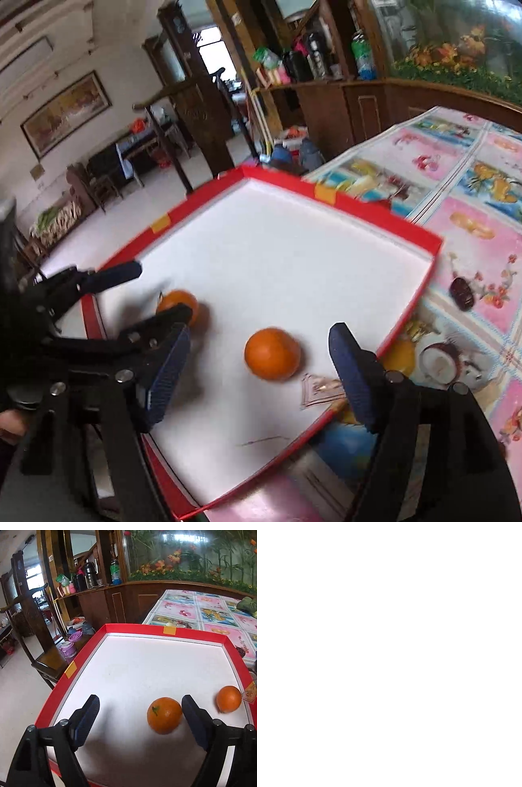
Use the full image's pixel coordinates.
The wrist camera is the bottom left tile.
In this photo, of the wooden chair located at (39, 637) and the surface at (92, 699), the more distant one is the wooden chair located at (39, 637).
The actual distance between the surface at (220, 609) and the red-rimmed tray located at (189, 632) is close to 12.3 inches.
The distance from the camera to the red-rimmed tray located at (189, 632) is 8.7 inches.
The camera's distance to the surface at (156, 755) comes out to 3.9 inches.
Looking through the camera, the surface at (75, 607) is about 72.0 inches away.
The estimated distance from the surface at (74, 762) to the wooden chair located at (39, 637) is 39.7 inches.
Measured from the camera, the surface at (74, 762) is 1.6 inches away.
